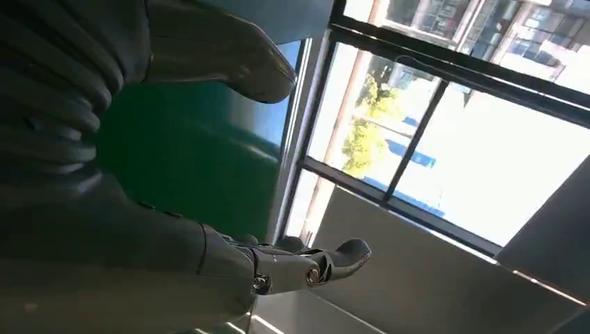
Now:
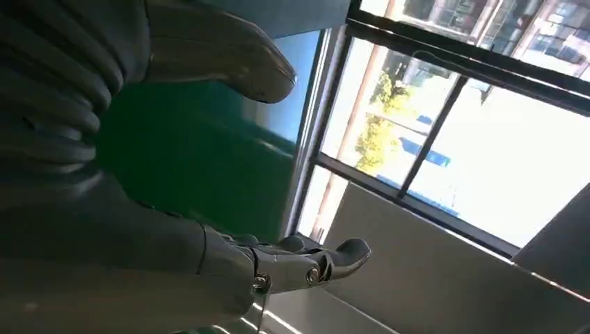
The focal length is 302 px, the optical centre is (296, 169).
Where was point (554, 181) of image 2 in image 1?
[533, 182]
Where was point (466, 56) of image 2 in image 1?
[447, 60]
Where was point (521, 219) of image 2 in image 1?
[503, 218]
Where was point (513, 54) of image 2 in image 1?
[493, 58]
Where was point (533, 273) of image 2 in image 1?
[515, 271]
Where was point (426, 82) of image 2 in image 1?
[411, 84]
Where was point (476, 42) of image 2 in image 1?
[457, 47]
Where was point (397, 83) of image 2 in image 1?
[383, 85]
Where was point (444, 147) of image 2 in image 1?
[429, 148]
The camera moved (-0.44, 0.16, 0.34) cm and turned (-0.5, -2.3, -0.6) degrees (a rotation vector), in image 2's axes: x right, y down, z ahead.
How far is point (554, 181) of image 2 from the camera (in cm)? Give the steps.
Same point in image 1: (533, 182)
Lens distortion: small
With the camera's turn undone = (533, 182) rotated by (0.5, 2.3, 0.6) degrees = (553, 182)
Disparity in x = 553 - 554 = -1 px, too small to triangulate
Depth: about 237.8 cm
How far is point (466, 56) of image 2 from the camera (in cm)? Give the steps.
Same point in image 1: (447, 60)
Lens distortion: small
With the camera's turn undone = (447, 60) rotated by (0.5, 2.3, 0.6) degrees = (464, 56)
Disparity in x = 464 - 466 = -2 px, too small to triangulate
Depth: about 234.3 cm
